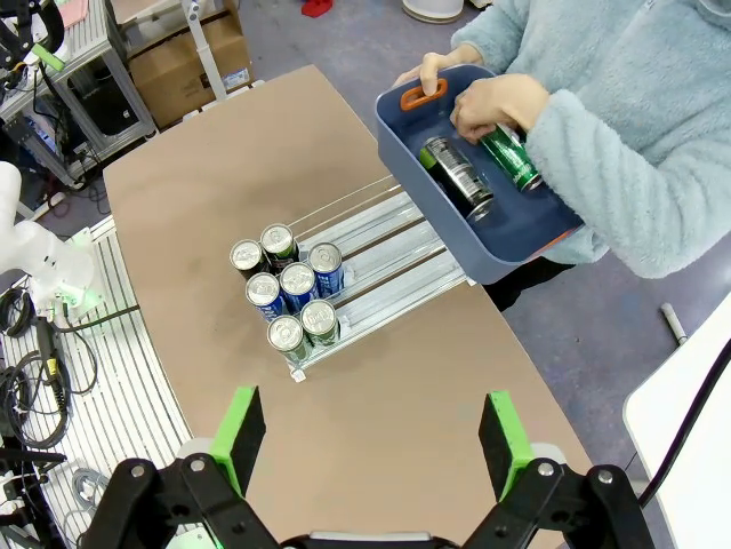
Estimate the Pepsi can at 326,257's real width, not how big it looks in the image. 2 in
